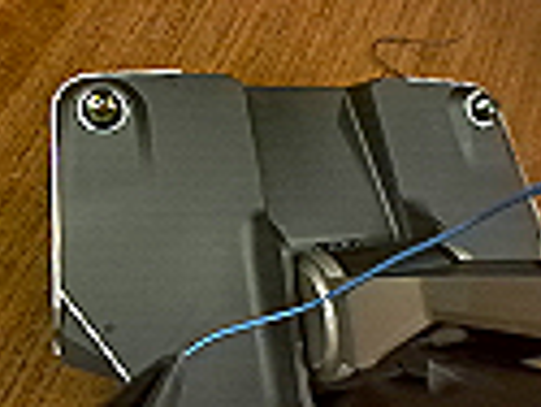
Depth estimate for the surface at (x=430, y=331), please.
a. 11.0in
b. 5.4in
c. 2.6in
a

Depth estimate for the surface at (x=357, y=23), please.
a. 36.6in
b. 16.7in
a

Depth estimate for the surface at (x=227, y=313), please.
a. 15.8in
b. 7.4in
a

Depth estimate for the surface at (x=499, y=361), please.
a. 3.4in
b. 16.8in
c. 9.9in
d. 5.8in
c

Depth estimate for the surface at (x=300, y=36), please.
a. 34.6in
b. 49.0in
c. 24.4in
a

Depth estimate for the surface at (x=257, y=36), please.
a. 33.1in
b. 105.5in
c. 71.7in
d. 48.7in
a

